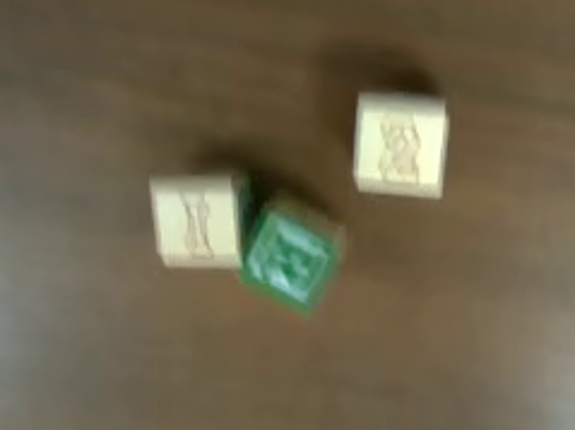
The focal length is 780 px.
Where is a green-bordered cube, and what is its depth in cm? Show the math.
Position in the image: (297, 241)
Opposite edges: (250, 233), (332, 274)
Span in pixels = sqrt((332 - 250)**2 + (274 - 233)**2) = 92 px
Physical span ~ 3.4 cm
Depth = focal length * physical span / span in pixels = 780 * 3.4 / 92 = 28.8 cm
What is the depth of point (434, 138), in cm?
26.8
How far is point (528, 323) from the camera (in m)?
0.322
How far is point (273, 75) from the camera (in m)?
0.298
